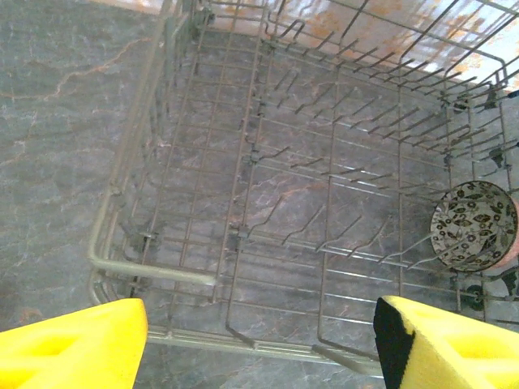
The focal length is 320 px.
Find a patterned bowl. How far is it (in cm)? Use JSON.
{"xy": [474, 227], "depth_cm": 43.0}
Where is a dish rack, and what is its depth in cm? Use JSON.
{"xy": [284, 169], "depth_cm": 45.4}
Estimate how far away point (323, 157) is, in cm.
48.0
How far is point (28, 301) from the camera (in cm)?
33.4
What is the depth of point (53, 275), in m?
0.347
